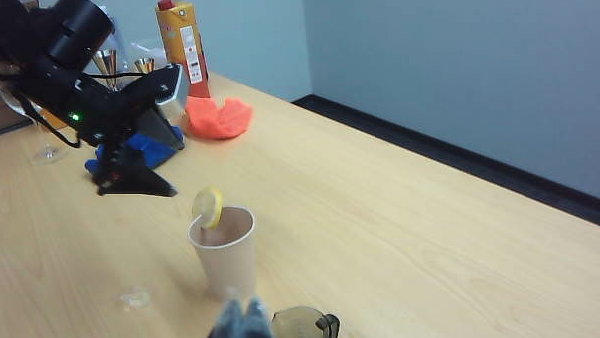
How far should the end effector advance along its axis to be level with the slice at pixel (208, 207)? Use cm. 34.2 cm in the pointing direction.
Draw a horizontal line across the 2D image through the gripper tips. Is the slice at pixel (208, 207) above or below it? In the 2D image, the slice at pixel (208, 207) is above the gripper tips.
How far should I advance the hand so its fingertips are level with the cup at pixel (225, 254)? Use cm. 28.1 cm more.
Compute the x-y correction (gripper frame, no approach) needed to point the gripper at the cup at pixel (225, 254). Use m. To line the gripper up with the cup at pixel (225, 254) in its own frame, it should move 0.064 m to the left and 0.283 m down.
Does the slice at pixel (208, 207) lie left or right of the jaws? For the slice at pixel (208, 207), it's left.
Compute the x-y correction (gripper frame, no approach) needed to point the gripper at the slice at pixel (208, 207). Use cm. You'd move 9.2 cm to the left and 27.0 cm down.
